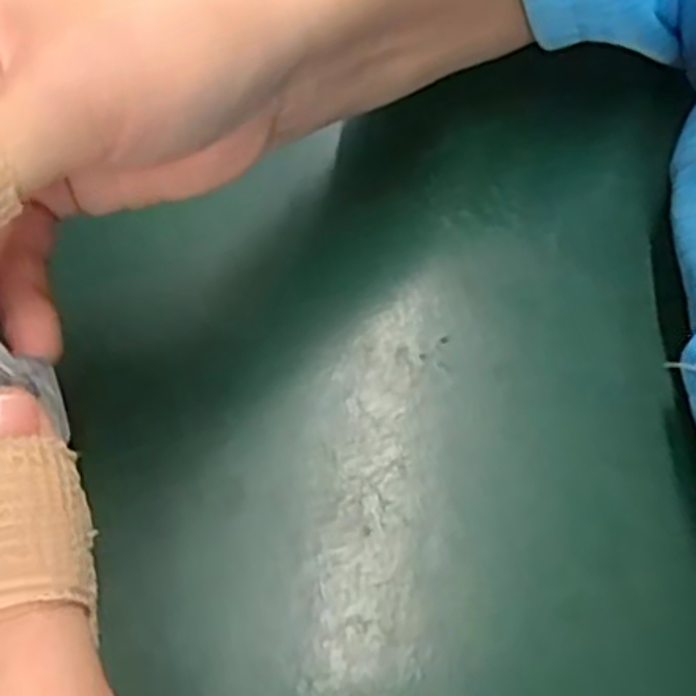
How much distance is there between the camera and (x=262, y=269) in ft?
1.02

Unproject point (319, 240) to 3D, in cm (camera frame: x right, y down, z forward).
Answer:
(-1.1, -4.0, 31.4)

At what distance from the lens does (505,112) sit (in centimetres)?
30.8

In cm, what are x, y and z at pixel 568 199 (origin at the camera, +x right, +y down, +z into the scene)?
(7.2, -5.1, 29.8)

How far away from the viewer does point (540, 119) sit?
30.9 centimetres

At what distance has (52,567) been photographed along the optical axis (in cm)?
13.5

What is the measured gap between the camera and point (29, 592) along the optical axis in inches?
5.17

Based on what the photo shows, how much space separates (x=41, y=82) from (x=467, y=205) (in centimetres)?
17.3

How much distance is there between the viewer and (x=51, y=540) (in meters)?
0.14

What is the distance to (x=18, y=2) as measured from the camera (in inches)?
6.21

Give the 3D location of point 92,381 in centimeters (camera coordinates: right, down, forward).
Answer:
(-8.9, 1.0, 29.8)

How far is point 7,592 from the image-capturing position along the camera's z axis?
0.13 meters

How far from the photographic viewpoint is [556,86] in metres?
0.31
